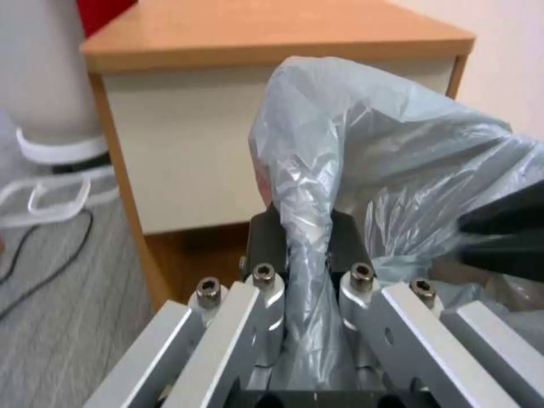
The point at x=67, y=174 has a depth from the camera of 89 cm.
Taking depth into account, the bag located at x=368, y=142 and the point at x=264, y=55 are 15 cm apart.
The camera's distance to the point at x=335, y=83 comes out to 12 cm.
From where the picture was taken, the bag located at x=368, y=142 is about 13 cm away.
